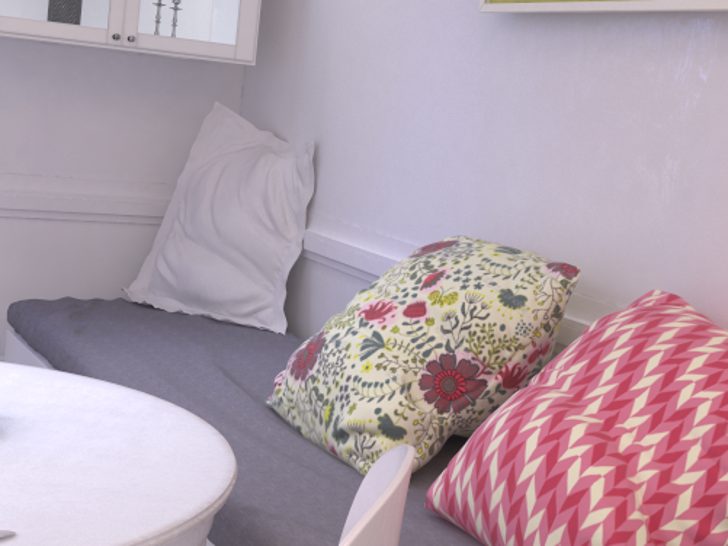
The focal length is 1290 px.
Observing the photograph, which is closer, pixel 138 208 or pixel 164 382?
pixel 164 382

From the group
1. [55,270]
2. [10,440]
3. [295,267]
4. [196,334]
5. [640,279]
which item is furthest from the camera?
[55,270]

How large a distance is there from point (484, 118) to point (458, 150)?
13 cm

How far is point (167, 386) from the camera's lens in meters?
2.93

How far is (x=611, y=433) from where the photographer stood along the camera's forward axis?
1917 mm

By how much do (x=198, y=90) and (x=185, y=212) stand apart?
46 cm

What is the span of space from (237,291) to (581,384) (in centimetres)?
189

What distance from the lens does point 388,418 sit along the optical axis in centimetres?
237

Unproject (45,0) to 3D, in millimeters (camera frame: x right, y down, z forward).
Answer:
(-872, -749, 3565)

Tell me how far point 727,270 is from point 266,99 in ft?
7.09

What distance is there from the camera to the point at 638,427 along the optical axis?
75.2 inches

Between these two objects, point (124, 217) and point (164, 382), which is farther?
point (124, 217)

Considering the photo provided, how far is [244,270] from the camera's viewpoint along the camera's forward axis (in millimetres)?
3816

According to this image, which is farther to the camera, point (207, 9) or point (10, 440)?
point (207, 9)

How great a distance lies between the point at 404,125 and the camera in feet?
10.8

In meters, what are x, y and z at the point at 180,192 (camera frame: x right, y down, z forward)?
(-0.57, -0.25, 4.07)

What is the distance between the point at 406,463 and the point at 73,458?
0.78 metres

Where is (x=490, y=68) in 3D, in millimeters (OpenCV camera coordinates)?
(291, -471, 2942)

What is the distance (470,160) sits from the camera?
9.88 ft

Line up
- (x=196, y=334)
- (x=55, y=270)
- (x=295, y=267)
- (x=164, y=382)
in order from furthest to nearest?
(x=55, y=270), (x=295, y=267), (x=196, y=334), (x=164, y=382)

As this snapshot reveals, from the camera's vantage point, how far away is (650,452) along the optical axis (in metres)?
1.87

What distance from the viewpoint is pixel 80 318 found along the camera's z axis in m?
3.64

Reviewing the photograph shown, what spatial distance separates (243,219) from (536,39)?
133 cm
